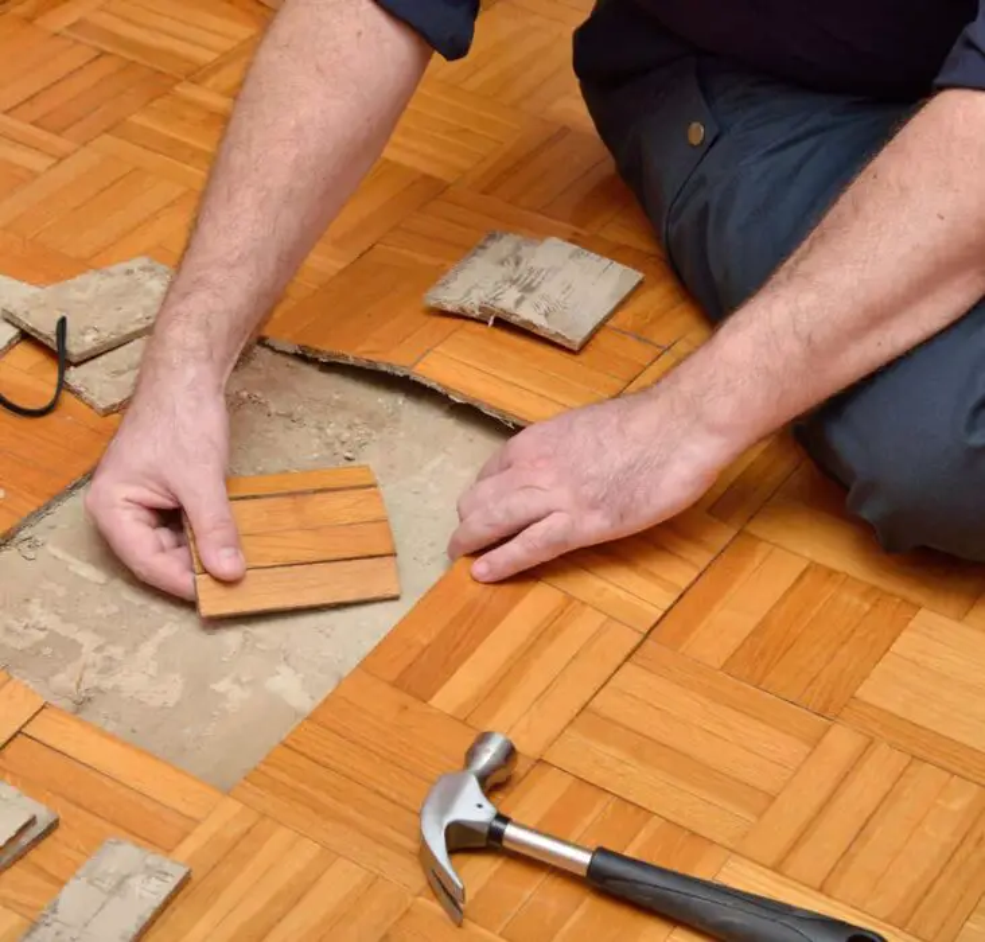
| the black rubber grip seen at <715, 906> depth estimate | 4 feet |
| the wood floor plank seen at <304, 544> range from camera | 5 feet |
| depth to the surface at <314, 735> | 5 feet |
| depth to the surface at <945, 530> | 5 feet |
